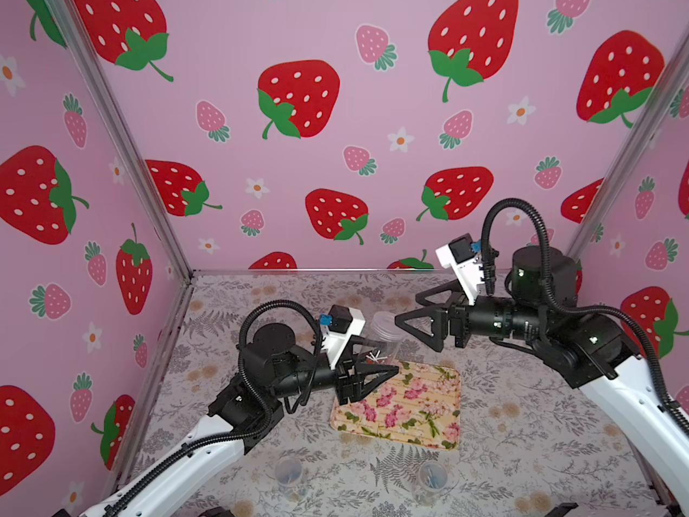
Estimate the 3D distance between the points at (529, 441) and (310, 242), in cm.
78.0
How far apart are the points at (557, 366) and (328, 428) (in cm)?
57.8
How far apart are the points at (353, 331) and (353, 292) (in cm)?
62.5
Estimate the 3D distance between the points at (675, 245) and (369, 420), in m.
0.76
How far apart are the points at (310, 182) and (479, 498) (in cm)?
85.2
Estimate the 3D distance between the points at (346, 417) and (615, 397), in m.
0.61
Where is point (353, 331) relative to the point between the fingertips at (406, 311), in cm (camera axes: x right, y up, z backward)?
-8.4, -2.9, 4.9
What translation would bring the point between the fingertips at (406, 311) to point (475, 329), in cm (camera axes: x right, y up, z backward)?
8.7, -2.6, 6.5
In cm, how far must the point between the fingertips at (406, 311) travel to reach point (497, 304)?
13.8
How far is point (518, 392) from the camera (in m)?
0.98
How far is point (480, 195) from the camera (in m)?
1.08
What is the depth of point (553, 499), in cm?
82.1
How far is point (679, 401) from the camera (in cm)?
83.2
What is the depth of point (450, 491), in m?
0.83
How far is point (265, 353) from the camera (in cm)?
52.2
